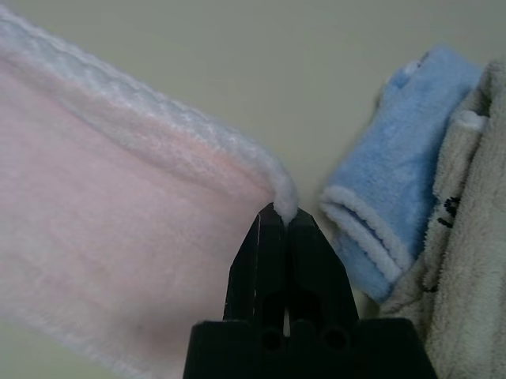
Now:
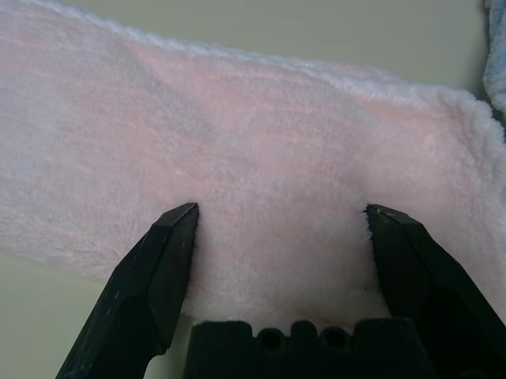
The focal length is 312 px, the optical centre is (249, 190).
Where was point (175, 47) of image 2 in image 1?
[87, 62]
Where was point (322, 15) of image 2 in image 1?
[240, 68]
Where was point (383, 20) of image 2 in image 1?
[290, 90]
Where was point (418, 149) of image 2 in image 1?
hidden
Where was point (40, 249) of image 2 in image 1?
out of view
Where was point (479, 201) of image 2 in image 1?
hidden
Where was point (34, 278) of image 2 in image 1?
out of view
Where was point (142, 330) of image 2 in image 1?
on the gripper
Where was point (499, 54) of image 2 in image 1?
[343, 164]
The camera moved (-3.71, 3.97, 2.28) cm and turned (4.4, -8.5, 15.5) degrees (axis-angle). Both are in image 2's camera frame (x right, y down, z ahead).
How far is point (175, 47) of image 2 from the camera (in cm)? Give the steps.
In image 1: (87, 62)
Lens distortion: small
With the camera's turn undone = (87, 62) rotated by (-4.4, 8.5, -15.5) degrees = (122, 134)
Disparity in y = 134 − 47 = 87 px
Pixels from centre = 134 − 190 = -56 px
Depth = (focal length × move down − pixels from centre × move ahead) ÷ disparity = (312 × 3.97 − (-56) × 2.28) ÷ 87 = (1238.64 − (-127.68)) ÷ 87 = 1366.32 ÷ 87 = 15.7 cm
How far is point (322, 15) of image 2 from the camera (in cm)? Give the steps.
In image 1: (240, 68)
Lens distortion: small
With the camera's turn undone = (240, 68) rotated by (-4.4, 8.5, -15.5) degrees = (257, 95)
Disparity in y = 95 − 15 = 80 px
Pixels from centre = 95 − 190 = -95 px
Depth = (focal length × move down − pixels from centre × move ahead) ÷ disparity = (312 × 3.97 − (-95) × 2.28) ÷ 80 = (1238.64 − (-216.6)) ÷ 80 = 1455.24 ÷ 80 = 18.2 cm
